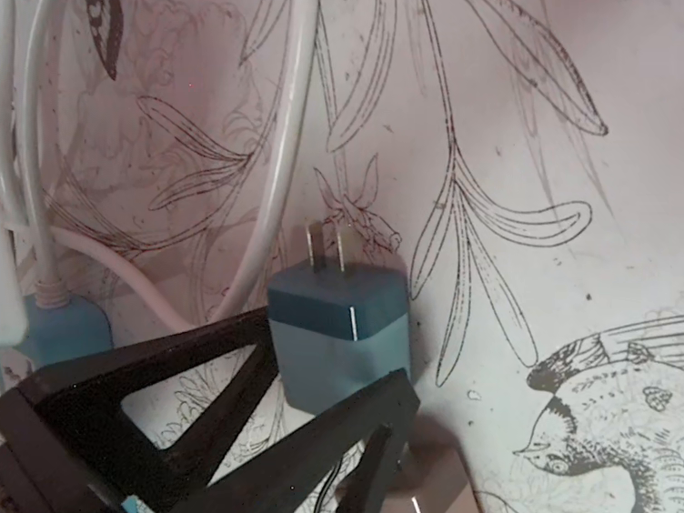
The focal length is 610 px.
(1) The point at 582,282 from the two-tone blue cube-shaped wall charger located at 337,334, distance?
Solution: 7.5 cm
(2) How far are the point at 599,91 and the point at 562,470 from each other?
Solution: 10.9 cm
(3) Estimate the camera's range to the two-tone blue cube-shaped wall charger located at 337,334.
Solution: 19.3 cm
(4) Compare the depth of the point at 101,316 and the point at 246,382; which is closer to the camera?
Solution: the point at 246,382
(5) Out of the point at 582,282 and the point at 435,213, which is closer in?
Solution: the point at 582,282
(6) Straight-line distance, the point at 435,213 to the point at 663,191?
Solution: 7.1 cm
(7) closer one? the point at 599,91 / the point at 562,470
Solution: the point at 599,91
